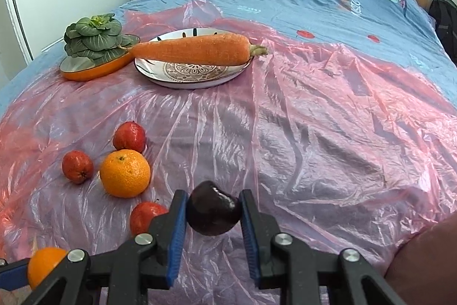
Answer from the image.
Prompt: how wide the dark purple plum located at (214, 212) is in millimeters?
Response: A grasp on the dark purple plum located at (214, 212) requires a jaw opening of about 27 mm.

